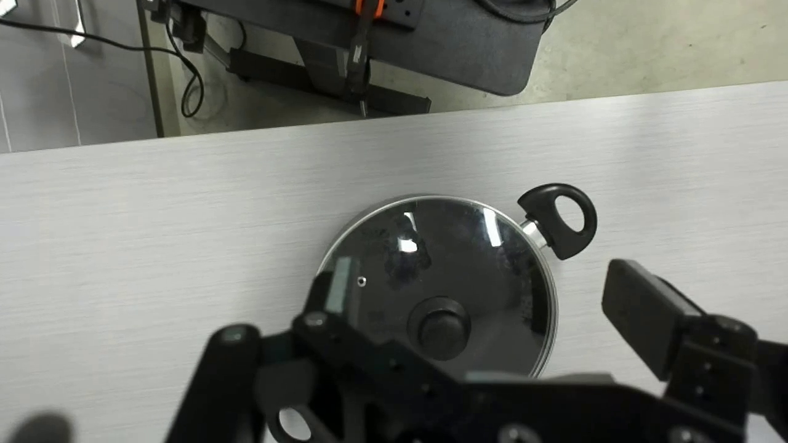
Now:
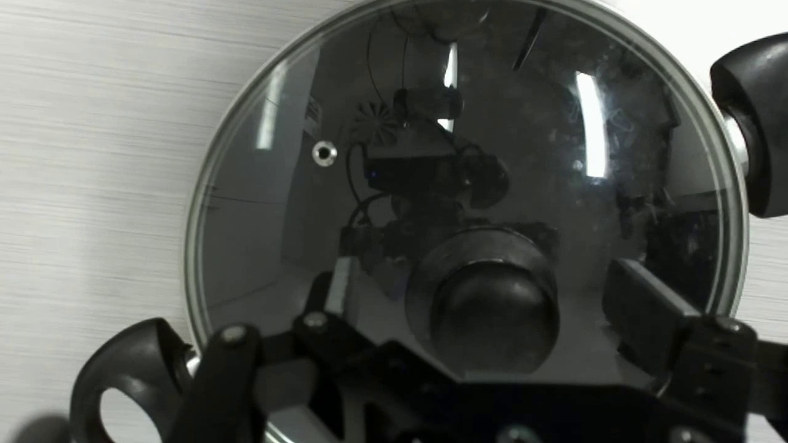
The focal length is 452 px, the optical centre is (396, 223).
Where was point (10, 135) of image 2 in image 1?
[196, 295]
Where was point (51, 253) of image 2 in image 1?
hidden
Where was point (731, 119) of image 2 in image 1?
[531, 223]
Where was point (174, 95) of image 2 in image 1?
[277, 254]
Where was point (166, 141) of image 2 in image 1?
[276, 279]
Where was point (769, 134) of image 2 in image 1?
[550, 227]
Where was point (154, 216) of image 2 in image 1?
[275, 320]
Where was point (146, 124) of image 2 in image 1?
[265, 272]
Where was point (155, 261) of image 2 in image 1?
hidden
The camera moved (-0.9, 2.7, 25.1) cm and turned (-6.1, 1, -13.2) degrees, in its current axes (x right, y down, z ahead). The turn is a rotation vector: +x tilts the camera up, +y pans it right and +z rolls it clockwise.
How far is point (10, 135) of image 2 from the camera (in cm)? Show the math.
Match in image 1: (196, 295)
Lens distortion: small
Corrected for the turn = (196, 295) rotated by (6.1, -1, 13.2) degrees = (182, 199)
Parallax in x = 182 - 10 = 172 px
Pixels from centre = 182 - 396 = -214 px
Depth = (focal length * move right - pixels from centre * move ahead) / parallax = (452 * (-0.9) - (-214) * 25.1) / 172 = (-406.8 - (-5371.4)) / 172 = 4964.6 / 172 = 28.9 cm
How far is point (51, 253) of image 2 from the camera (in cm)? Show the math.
Match in image 1: hidden, so can't triangulate
Estimated depth ≈ 31.0 cm
